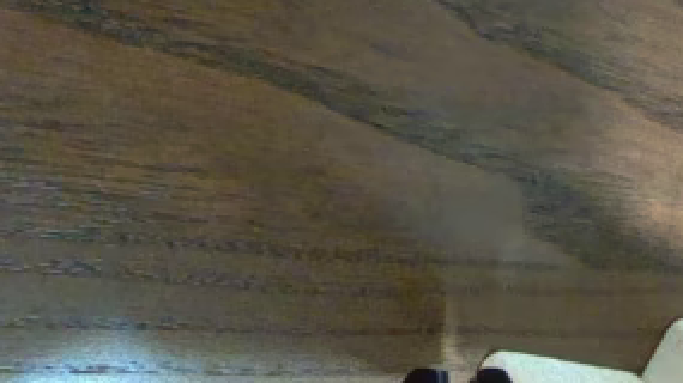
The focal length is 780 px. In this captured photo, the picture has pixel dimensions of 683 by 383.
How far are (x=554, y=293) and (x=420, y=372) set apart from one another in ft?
0.082

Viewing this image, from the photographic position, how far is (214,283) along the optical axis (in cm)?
9.0

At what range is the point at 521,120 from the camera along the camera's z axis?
0.301 feet

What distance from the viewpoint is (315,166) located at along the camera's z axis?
0.087 m

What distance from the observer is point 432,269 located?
3.84 inches

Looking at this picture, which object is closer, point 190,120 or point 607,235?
point 190,120

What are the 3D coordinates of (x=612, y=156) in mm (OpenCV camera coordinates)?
(35, -4, 98)

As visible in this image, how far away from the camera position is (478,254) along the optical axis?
99mm

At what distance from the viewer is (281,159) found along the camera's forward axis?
3.36 inches

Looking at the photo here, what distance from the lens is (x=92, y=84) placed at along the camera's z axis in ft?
0.252

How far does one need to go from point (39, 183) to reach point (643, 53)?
0.069m

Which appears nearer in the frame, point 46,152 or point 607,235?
point 46,152

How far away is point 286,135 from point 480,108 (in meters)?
0.023

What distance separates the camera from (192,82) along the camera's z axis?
7.9 centimetres

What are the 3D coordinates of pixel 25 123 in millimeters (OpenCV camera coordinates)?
(-29, -7, 77)

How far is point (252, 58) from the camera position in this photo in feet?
0.262

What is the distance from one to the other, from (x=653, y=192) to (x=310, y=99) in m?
0.051

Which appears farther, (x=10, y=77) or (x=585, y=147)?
(x=585, y=147)

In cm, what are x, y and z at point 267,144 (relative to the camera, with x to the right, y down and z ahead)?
(-0.8, -0.5, 8.4)
